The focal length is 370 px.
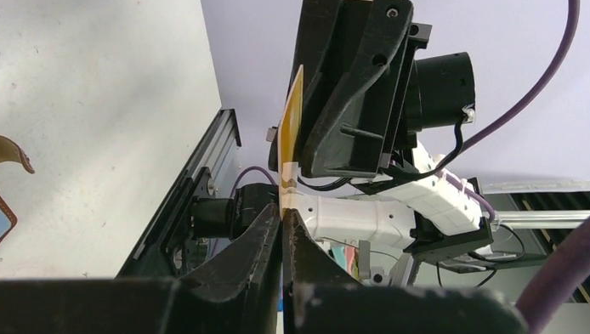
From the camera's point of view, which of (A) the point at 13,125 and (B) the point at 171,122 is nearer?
(A) the point at 13,125

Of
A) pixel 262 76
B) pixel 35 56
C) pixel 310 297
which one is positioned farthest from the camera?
pixel 262 76

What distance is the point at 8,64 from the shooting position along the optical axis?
25.9 centimetres

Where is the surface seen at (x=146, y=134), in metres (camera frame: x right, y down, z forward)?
(-0.181, -0.039, 0.447)

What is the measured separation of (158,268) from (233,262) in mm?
418

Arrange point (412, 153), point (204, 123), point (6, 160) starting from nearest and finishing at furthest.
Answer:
point (6, 160) → point (412, 153) → point (204, 123)

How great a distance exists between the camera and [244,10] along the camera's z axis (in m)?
0.678

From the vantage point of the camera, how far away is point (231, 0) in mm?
670

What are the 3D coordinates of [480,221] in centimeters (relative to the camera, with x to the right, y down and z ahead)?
(25.0, 7.3, 49.1)

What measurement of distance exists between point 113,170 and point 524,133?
2.564 ft

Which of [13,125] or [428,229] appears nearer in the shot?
[13,125]

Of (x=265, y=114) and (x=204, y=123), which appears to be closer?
(x=204, y=123)

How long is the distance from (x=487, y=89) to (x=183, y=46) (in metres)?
0.567

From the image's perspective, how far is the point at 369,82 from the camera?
18.7 cm

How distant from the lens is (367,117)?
21.1 centimetres

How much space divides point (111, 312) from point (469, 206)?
506mm

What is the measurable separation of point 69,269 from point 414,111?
316mm

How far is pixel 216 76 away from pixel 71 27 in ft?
1.436

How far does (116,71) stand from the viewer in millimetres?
388

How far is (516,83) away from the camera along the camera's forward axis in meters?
0.703

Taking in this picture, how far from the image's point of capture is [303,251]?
9.4cm

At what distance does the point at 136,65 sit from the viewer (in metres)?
0.429

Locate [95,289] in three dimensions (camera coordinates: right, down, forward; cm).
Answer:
(-1.8, 1.1, 3.2)
